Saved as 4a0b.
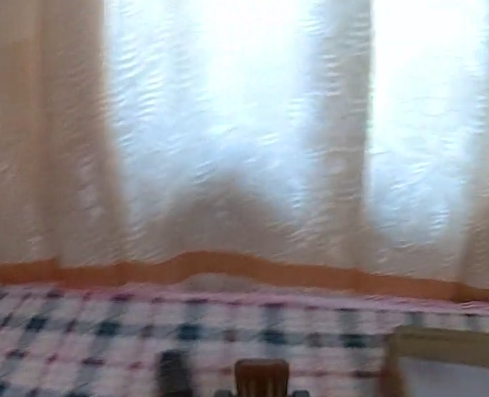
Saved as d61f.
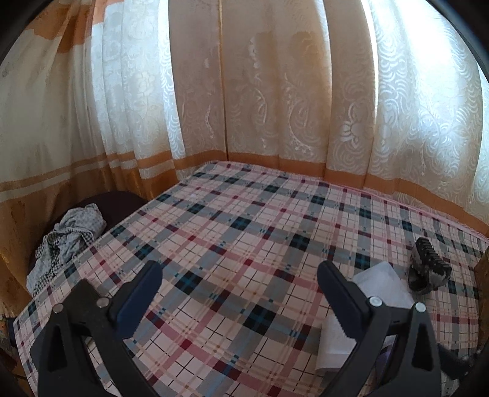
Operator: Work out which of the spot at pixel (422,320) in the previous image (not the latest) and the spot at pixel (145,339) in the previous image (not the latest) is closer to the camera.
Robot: the spot at pixel (145,339) in the previous image (not the latest)
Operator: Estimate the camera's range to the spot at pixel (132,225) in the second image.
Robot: about 10 inches
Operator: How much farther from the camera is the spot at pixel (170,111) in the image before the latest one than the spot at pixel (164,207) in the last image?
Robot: 4 inches
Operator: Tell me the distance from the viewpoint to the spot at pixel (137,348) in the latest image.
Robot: about 4 inches
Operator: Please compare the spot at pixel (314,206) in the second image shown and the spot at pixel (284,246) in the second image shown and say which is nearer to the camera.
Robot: the spot at pixel (284,246) in the second image shown
